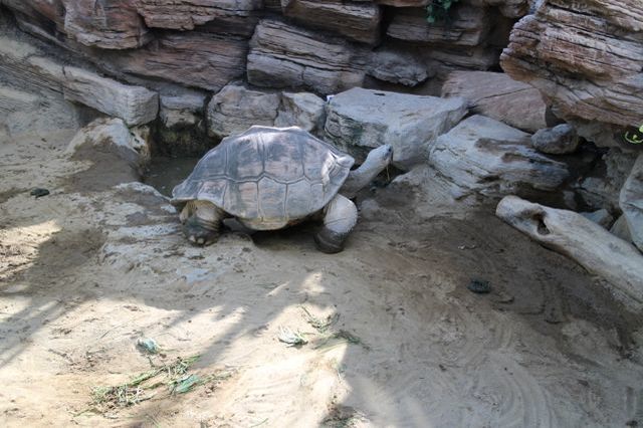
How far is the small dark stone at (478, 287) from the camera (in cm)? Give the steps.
Edge pixels: (468, 284), (491, 290)
Physical size: about 19.5 cm
Size in pixels = sqrt((491 - 468)^2 + (290 - 284)^2) = 24 px
Focal length: about 620 px
Depth = focal length * physical size / size in pixels = 620 * 19.5 / 24 = 503.8 cm
